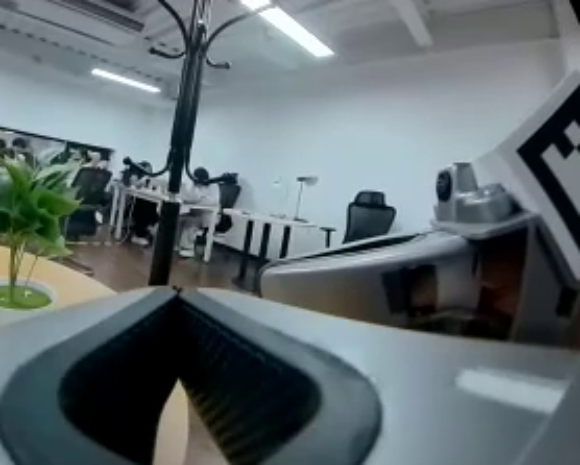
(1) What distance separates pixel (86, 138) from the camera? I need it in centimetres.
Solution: Roughly 394.1 cm.
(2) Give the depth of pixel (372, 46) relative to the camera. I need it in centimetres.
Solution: 353.5 cm, roughly.
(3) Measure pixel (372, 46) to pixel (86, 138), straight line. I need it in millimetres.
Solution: Approximately 4248 mm.
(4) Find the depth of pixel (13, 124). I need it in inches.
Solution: Maybe 129.0 in.
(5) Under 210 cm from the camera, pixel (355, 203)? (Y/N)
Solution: N
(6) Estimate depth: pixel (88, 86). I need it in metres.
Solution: Depth: 3.737 m.
